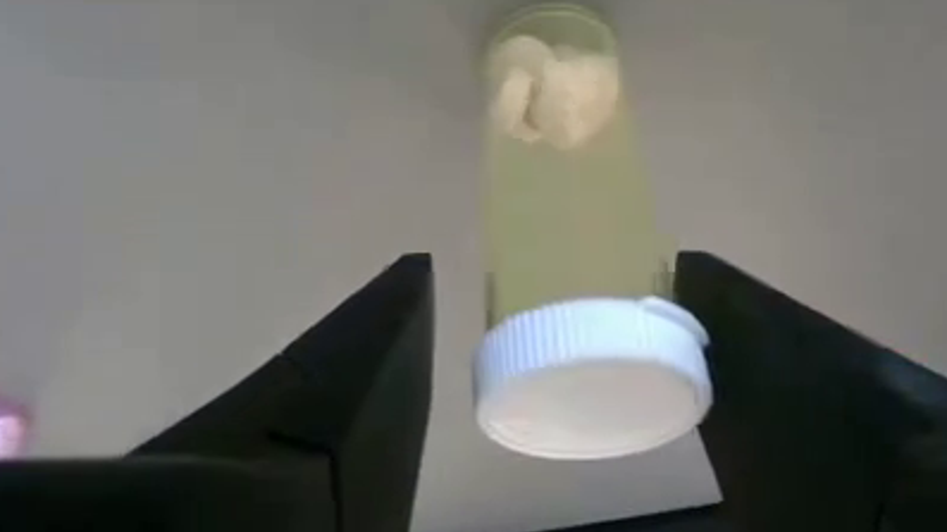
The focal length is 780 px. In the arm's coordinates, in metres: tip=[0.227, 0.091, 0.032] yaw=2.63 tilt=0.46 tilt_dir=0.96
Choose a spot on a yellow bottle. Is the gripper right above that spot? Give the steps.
Yellow bottle: at (580, 277)
Going straight down, the gripper lands at: (576, 301)
Offset right in the picture ≈ -0.001 m
Offset up in the picture ≈ 0.021 m
Picture right, in the arm's axes = (cos(yaw), sin(yaw)) = (cos(2.63), sin(2.63)) = (-0.872, 0.490)
Picture up, in the arm's axes = (-sin(yaw), cos(yaw)) = (-0.490, -0.872)
Move = offset right × picture right + offset up × picture up = -0.001 × (-0.872, 0.490) + 0.021 × (-0.490, -0.872) = (-0.009, -0.019) m
Goal = tip + move = (0.227, 0.091) + (-0.009, -0.019) = (0.218, 0.072) m
Distance to move = √((-0.009)² + (-0.019)²) = 0.021 m
Lined up (within 0.02 m)? 0.021 ≥ 0.02, so no
